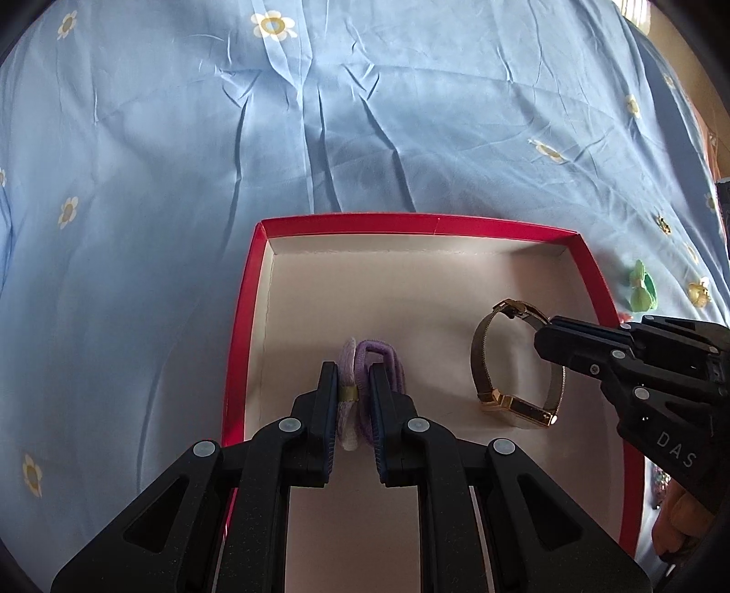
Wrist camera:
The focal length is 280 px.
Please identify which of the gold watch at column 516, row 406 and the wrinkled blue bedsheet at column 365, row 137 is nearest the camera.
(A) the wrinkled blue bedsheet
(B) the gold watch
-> B
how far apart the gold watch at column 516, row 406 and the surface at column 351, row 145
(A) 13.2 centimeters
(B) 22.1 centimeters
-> B
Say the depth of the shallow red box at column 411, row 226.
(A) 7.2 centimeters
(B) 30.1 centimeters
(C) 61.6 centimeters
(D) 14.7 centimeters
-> D
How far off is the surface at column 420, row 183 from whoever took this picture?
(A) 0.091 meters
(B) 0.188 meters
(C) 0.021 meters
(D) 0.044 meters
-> B
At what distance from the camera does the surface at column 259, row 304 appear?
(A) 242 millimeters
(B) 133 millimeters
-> B
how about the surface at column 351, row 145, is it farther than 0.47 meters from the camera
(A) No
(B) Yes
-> A
